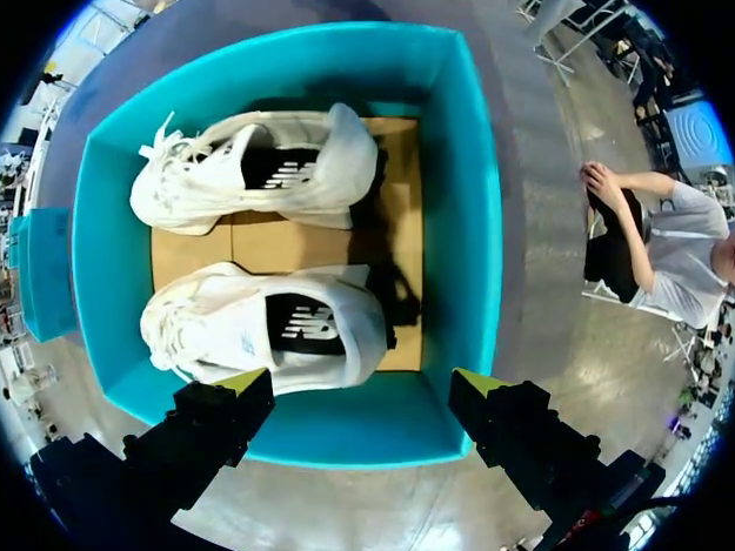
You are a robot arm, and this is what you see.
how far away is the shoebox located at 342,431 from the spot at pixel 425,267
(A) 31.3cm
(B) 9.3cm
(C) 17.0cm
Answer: (C)
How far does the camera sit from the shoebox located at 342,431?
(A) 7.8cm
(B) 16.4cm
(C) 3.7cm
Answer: (B)
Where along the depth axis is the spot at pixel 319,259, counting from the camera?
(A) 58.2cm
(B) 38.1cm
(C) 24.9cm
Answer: (C)
